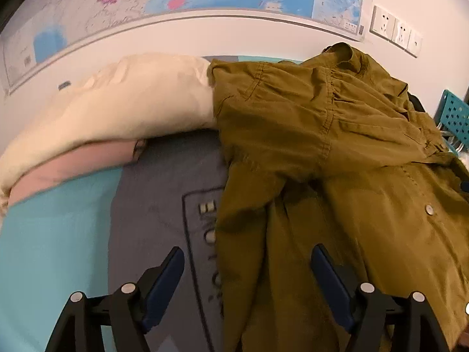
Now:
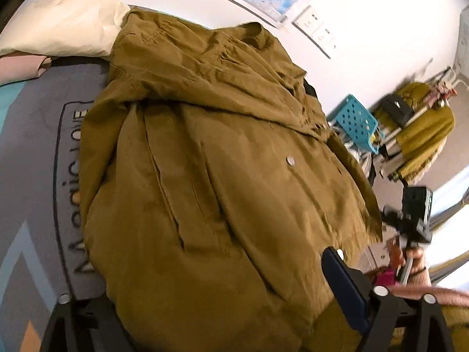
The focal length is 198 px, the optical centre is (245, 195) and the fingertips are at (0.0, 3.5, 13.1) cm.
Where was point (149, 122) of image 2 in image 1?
[293, 217]
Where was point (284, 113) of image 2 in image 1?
[413, 150]
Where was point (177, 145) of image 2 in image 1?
[331, 243]
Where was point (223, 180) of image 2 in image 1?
[380, 271]
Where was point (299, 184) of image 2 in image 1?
[440, 238]
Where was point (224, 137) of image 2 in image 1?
[371, 209]
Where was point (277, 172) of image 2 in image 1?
[420, 232]
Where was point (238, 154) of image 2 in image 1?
[387, 226]
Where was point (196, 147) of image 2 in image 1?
[350, 238]
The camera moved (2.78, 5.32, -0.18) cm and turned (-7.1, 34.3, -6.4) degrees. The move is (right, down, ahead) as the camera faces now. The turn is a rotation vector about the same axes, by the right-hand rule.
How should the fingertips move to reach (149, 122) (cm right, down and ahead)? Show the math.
Match in image 1: (293, 217)
Lens distortion: too large to triangulate
Estimated depth ≈ 14.8 cm
Right of the camera ≈ -8.2 cm
Down from the camera ≈ -6.2 cm
From the fingertips = (right, down, depth) - fingertips = (-8.2, -6.2, 14.8) - (0.0, 3.5, 13.1) = (-8.2, -9.7, 1.7) cm
Would the fingertips close on that exact spot? no
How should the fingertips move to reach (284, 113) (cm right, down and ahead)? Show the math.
Match in image 1: (413, 150)
Lens distortion: too large to triangulate
Estimated depth ≈ 27.4 cm
Right of the camera ≈ 5.9 cm
Down from the camera ≈ -12.2 cm
From the fingertips = (right, down, depth) - fingertips = (5.9, -12.2, 27.4) - (0.0, 3.5, 13.1) = (5.9, -15.7, 14.3) cm
Would the fingertips close on that exact spot? no
